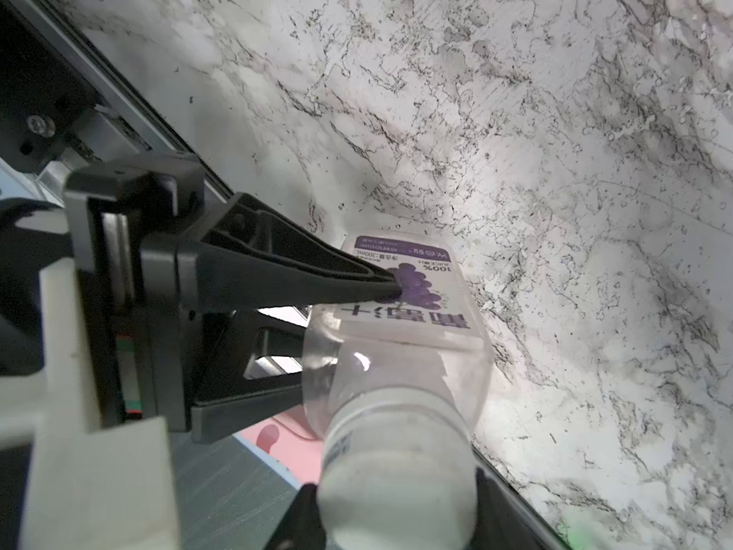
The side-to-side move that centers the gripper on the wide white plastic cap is 0.002m to the left.
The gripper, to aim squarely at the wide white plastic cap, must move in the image up.
